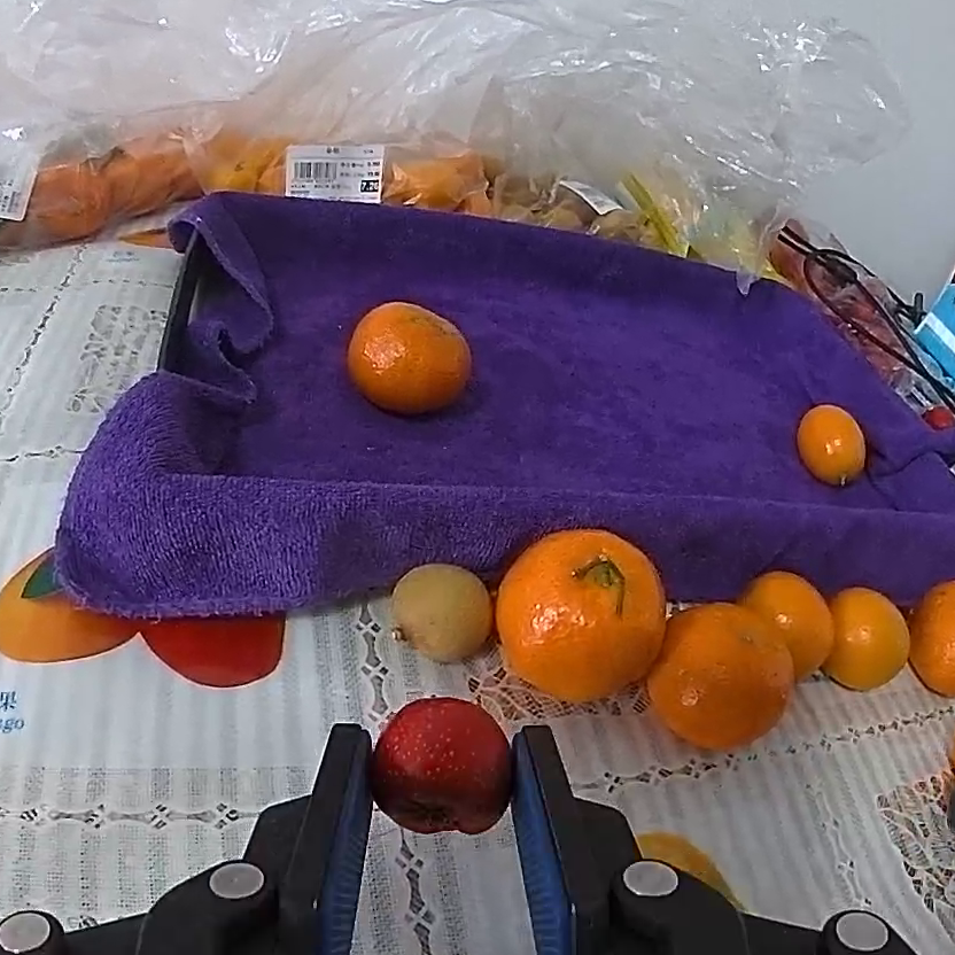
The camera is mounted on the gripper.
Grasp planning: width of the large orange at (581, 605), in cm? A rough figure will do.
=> That'd be about 4 centimetres.
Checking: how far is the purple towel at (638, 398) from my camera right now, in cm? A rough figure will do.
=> Around 29 centimetres.
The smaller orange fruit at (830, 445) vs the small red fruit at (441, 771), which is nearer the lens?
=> The small red fruit is the nearer one.
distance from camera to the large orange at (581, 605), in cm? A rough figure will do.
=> The depth is 16 centimetres.
